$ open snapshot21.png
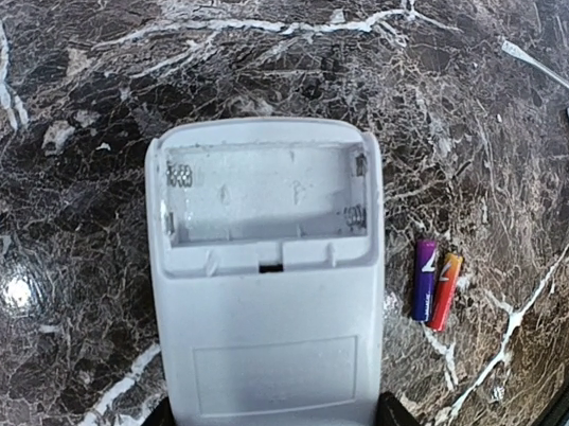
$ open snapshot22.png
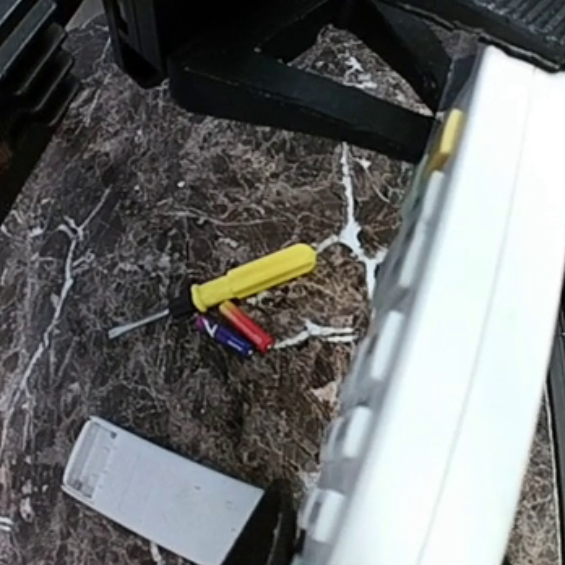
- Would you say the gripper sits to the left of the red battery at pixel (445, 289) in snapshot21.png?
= yes
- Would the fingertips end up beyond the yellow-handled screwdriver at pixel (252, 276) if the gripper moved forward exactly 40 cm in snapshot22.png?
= yes
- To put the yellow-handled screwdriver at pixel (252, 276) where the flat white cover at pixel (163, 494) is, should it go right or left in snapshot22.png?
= left
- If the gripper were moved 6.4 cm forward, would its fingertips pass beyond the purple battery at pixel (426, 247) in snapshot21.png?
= no
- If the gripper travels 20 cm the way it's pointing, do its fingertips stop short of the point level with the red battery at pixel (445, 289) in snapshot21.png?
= no
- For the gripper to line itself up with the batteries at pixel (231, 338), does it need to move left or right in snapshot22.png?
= left
